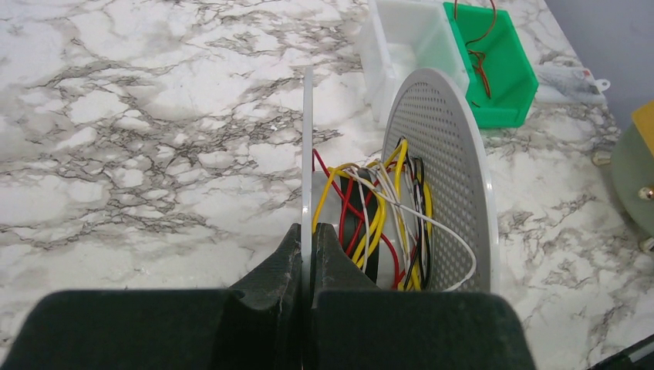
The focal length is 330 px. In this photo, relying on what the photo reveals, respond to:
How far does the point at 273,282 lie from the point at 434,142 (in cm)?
10.9

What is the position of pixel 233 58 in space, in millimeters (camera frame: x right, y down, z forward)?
(-131, -176, 450)

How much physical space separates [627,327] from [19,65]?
842 millimetres

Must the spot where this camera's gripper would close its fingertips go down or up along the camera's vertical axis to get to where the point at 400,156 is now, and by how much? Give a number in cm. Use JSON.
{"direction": "up", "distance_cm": 3.6}

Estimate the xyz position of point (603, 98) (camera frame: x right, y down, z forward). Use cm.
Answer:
(52.4, -17.3, 63.2)

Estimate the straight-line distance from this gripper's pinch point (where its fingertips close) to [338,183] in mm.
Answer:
36

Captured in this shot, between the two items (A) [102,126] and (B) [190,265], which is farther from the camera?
(A) [102,126]

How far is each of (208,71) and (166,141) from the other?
11.3 cm

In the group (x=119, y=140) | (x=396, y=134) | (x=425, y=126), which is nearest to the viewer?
(x=425, y=126)

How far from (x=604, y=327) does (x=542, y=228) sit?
152mm

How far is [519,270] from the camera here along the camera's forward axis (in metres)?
0.451

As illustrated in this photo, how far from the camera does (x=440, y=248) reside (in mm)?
147

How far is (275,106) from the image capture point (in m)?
0.441

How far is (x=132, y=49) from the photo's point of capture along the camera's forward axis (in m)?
0.415

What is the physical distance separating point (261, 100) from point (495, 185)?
1.174 feet

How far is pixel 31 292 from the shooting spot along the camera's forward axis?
30.4cm

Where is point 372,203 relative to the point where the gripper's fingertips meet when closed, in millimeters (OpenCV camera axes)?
(28, -12, 16)

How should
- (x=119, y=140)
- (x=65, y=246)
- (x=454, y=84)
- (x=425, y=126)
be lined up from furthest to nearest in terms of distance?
(x=119, y=140)
(x=65, y=246)
(x=425, y=126)
(x=454, y=84)

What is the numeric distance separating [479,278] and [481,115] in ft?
1.376

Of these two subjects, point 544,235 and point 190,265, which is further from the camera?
point 544,235

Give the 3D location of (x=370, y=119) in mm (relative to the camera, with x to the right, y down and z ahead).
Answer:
(57, -99, 474)

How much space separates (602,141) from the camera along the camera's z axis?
0.594 metres

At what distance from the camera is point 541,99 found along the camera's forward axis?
1.927ft

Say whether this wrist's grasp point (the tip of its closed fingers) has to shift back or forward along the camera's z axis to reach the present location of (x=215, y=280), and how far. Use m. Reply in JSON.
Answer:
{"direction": "forward", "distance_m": 0.200}

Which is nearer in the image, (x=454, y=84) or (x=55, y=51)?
(x=454, y=84)

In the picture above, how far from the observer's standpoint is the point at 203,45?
0.445m

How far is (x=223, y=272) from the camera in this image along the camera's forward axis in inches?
13.91
